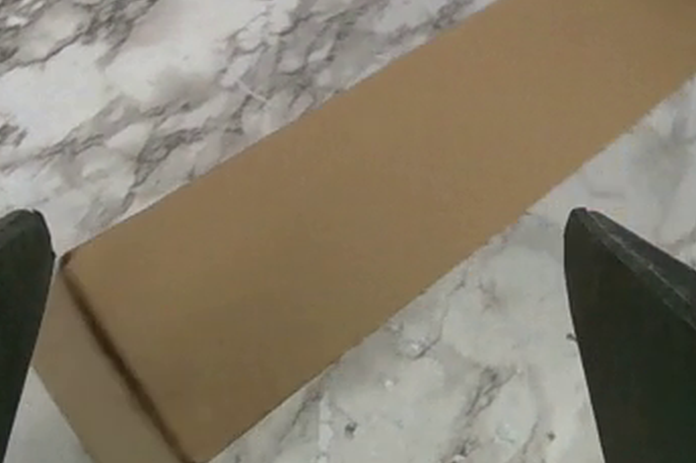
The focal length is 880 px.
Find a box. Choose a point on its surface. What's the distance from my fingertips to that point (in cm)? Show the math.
Where the fingertips would meet: pixel (303, 232), depth ~ 14.9 cm
Box: pixel (216, 297), depth ~ 22.5 cm
Ahead = object depth - fingertip depth = 22.5 - 14.9 = 7.6 cm
Right of the fingertips ~ -2.6 cm
Down from the fingertips ~ 2.7 cm
Total distance = sqrt(ahead**2 + right**2 + down**2) = sqrt(7.6**2 + (-2.6)**2 + 2.7**2) = 8.5 cm
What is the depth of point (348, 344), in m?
0.23
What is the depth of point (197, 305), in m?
0.22
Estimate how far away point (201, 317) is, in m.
0.22
